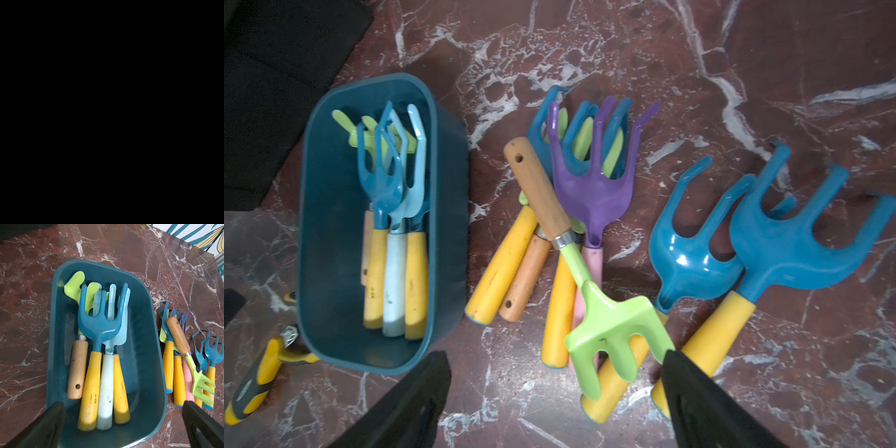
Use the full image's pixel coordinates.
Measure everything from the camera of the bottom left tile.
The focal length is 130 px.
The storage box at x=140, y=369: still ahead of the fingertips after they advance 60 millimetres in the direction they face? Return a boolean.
True
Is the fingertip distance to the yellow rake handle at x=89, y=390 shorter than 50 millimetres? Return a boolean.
False
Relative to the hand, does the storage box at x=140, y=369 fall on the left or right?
Right.
